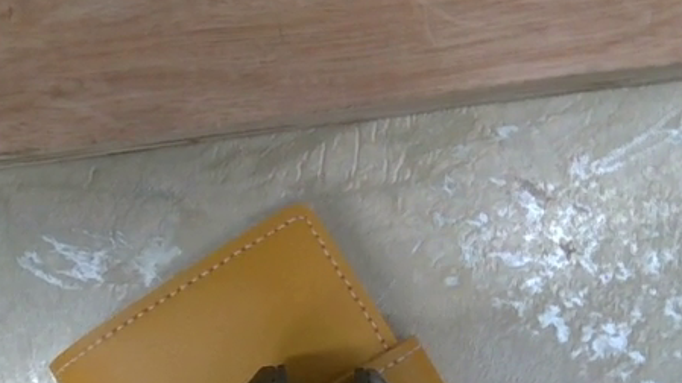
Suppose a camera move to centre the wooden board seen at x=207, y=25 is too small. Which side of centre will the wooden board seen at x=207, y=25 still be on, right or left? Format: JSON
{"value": "left"}

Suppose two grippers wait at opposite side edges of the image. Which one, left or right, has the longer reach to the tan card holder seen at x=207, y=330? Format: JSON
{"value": "right"}

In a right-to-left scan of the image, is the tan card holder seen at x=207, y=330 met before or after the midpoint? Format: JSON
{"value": "after"}

